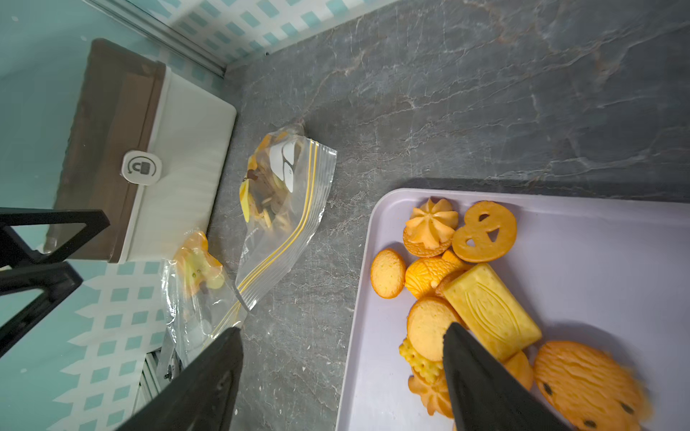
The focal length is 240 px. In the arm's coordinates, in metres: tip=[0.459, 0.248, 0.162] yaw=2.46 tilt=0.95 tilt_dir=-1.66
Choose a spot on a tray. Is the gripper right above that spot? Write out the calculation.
Tray: pixel (593, 270)
Spot straight below the gripper: (435, 317)
Error right in the picture ~ 0.093 m
Error up in the picture ~ 0.031 m
Picture right, in the arm's axes = (cos(yaw), sin(yaw)) = (cos(2.46), sin(2.46)) = (-0.777, 0.630)
Picture up, in the arm's axes = (-sin(yaw), cos(yaw)) = (-0.630, -0.777)
Move = error right * picture right + error up * picture up = 0.093 * (-0.777, 0.630) + 0.031 * (-0.630, -0.777) = (-0.092, 0.035) m
Goal = tip + move = (0.459, 0.248) + (-0.092, 0.035) = (0.367, 0.283) m
Distance to move = sqrt((-0.092)**2 + 0.035**2) = 0.098 m
Lined up (within 0.02 m)? 0.098 >= 0.02, so no
